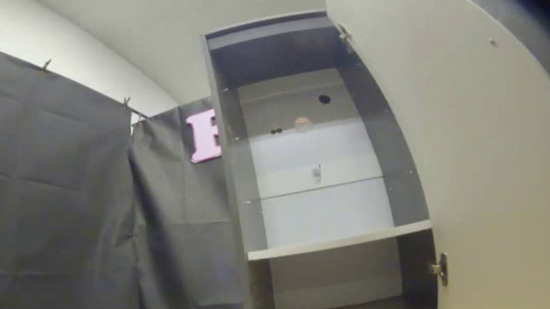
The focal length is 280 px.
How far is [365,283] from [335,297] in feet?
0.31

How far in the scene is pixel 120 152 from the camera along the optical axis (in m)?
1.40

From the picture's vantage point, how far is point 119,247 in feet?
3.37

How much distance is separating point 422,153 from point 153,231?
1.18 meters

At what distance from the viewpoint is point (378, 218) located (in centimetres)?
75.6

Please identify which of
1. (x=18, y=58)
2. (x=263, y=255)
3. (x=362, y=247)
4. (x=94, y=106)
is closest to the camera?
(x=263, y=255)

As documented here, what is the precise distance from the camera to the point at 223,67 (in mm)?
859

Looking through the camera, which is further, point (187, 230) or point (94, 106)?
point (94, 106)

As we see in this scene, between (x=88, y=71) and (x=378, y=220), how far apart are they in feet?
8.08

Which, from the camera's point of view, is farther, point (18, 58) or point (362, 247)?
point (18, 58)

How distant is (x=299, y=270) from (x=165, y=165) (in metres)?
1.01

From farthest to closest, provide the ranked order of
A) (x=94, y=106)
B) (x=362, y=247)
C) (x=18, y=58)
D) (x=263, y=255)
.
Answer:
(x=94, y=106) → (x=18, y=58) → (x=362, y=247) → (x=263, y=255)

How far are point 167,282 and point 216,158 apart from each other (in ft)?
2.42

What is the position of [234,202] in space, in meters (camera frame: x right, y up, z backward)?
(-0.074, -0.101, -0.497)

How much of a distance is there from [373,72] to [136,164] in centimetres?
131.2

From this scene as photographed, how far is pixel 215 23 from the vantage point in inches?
98.26

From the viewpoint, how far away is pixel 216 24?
2.51 m

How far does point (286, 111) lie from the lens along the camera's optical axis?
3.081 feet

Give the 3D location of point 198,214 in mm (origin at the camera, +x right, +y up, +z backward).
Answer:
(-349, -314, -1185)

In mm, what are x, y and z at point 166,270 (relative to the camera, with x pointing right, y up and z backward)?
(-466, -581, -1034)

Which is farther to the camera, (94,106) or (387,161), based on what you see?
(94,106)

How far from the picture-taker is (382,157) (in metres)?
0.77

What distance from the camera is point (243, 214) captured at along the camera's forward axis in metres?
0.52
